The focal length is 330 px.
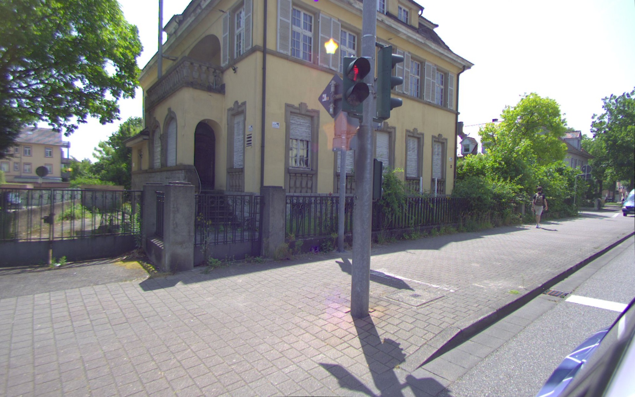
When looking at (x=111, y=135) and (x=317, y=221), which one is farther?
(x=111, y=135)

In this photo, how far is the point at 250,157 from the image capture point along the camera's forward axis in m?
11.3

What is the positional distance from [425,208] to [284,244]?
727cm

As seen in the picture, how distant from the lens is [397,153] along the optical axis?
15.9 m

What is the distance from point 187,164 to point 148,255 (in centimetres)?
594

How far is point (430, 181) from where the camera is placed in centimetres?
1771

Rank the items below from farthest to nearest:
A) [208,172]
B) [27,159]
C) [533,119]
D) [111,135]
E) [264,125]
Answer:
1. [27,159]
2. [111,135]
3. [533,119]
4. [208,172]
5. [264,125]

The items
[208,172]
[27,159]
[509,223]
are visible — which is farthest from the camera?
[27,159]

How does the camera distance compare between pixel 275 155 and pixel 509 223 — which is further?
pixel 509 223

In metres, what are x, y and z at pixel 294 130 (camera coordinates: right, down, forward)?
(-0.69, -2.31, 12.29)

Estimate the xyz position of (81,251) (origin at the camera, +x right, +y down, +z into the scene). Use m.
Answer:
(-4.55, 1.08, 6.44)

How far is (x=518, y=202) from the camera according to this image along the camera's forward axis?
55.7ft

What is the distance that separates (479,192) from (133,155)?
18.5 meters

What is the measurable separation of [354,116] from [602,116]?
2068 inches

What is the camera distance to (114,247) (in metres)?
6.87

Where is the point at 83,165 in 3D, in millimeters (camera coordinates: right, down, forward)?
(-31889, -3939, 45579)

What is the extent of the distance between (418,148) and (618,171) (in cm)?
4295

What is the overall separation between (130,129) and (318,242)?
41322 mm

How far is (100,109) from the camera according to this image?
1641 centimetres

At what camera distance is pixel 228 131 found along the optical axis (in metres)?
12.8

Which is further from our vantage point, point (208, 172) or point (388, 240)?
point (208, 172)

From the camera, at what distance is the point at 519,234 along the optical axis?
12.1m

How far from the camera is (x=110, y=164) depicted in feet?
135
